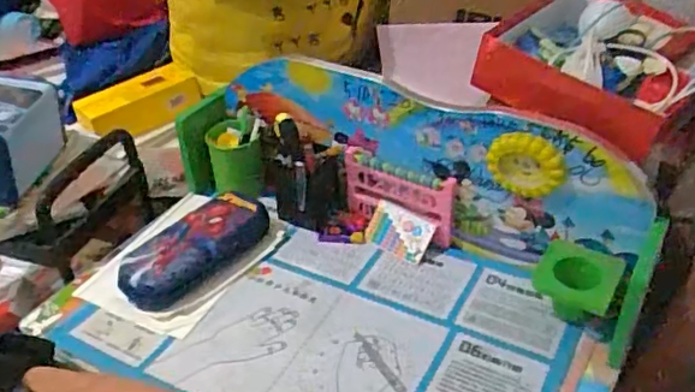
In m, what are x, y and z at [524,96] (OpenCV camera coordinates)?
(0.226, -0.126, 0.874)

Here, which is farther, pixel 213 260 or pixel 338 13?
pixel 338 13

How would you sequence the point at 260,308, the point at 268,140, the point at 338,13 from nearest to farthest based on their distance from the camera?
the point at 260,308 < the point at 268,140 < the point at 338,13

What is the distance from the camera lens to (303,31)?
1.19m

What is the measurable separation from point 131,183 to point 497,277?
595 mm

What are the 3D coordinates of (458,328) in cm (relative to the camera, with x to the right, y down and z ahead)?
(13.9, 16.6, 85.7)

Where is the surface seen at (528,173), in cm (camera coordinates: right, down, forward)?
(22.1, -2.7, 84.1)

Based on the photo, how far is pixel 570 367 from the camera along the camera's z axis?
2.614 ft

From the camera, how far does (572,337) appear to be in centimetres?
83.0

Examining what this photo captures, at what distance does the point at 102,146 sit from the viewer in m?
1.02

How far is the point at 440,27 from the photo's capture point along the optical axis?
3.991 feet

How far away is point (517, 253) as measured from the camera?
0.92 meters

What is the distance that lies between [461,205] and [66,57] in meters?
0.94

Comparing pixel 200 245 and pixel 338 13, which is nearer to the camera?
pixel 200 245

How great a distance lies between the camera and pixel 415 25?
1223mm

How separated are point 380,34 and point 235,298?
589mm

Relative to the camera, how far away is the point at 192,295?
0.89 m

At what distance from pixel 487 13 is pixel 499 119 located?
0.42m

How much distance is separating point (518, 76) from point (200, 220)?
1.535 feet

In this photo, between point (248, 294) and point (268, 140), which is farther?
point (268, 140)

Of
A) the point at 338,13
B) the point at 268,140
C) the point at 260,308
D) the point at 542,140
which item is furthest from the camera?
the point at 338,13

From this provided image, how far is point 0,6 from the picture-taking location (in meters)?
1.55

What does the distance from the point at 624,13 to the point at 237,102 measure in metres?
0.56
